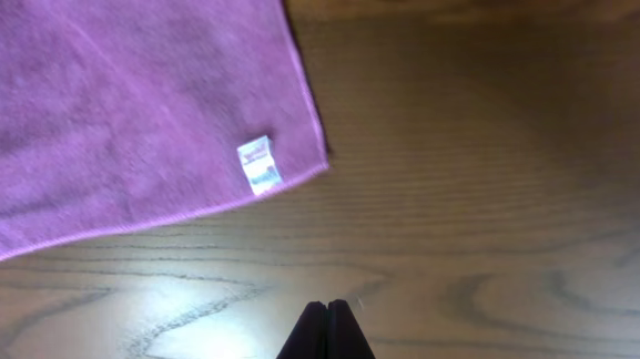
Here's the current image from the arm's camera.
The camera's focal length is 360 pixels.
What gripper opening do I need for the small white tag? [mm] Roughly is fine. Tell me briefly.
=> Just about 21 mm.
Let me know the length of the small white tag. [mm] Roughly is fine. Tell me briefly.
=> Approximately 34 mm.
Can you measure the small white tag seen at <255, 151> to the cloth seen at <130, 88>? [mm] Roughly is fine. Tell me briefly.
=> About 89 mm, straight-line.
